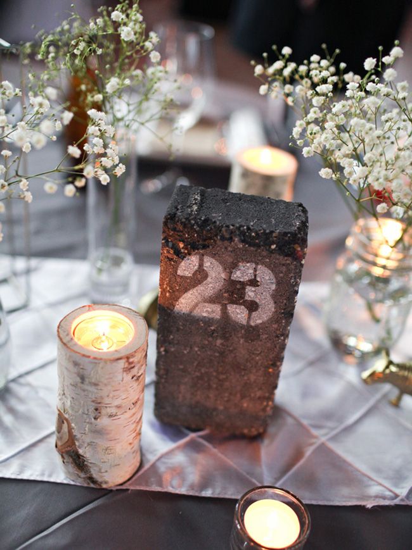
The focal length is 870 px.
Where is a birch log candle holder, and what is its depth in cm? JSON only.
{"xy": [100, 393], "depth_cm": 63.1}
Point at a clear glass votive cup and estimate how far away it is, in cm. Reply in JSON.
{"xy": [272, 495], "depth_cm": 64.0}
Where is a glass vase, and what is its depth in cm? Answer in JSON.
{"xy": [113, 230], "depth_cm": 88.3}
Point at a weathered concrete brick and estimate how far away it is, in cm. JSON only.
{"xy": [225, 306], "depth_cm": 67.7}
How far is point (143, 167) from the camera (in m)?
1.12
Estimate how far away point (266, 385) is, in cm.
72.2
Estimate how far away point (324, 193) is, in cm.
112.1
